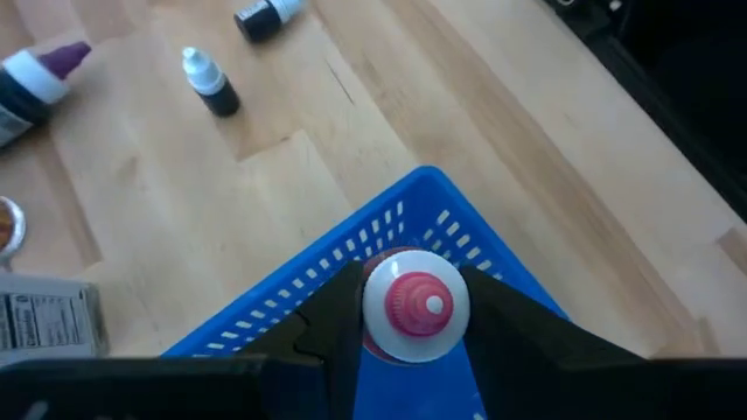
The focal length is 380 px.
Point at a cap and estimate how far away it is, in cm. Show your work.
Pixel: (206, 76)
Opposite edges: (188, 78), (212, 62)
Size in the image = √((212 - 188)² + (78 - 62)²) = 29 px
Actual size ≈ 1.5 cm
Distance from the camera = focal length · actual size / size in the image = 380 · 1.5 / 29 = 19.7 cm
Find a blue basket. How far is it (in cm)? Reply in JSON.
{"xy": [421, 215], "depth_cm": 18.5}
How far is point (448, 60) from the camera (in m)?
0.243
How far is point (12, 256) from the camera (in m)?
0.205
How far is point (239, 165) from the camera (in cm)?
22.2
